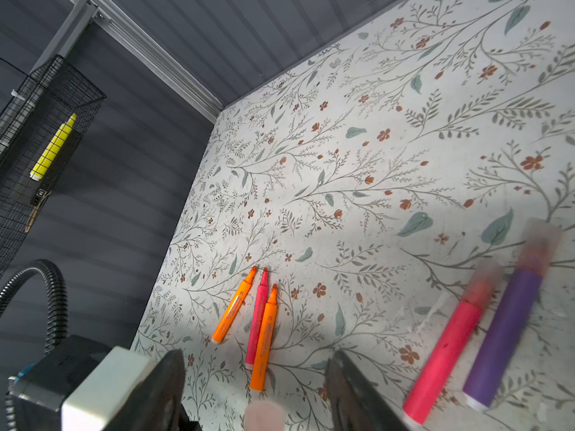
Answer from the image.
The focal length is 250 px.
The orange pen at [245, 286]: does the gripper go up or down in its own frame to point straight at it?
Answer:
down
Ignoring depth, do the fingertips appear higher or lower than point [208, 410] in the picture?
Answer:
higher
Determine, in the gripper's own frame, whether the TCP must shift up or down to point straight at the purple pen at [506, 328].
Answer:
down
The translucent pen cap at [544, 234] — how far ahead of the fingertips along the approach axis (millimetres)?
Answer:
97
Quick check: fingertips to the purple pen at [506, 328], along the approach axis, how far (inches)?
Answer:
2.4
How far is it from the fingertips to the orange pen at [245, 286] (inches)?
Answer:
11.3
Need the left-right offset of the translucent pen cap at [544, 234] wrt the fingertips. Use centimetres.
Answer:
right 21.3
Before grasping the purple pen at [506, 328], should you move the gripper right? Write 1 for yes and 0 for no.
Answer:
1
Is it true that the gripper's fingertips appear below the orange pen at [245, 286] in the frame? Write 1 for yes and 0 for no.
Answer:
1
